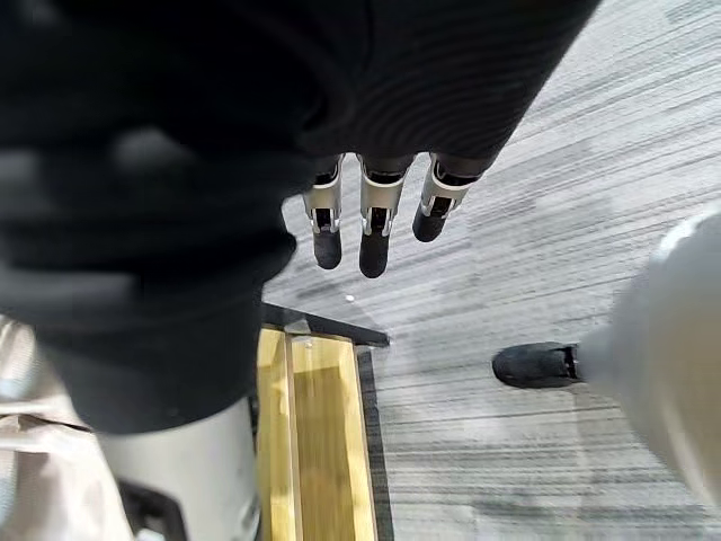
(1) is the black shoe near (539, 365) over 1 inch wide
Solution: Yep.
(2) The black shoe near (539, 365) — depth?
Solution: 0.484 metres.
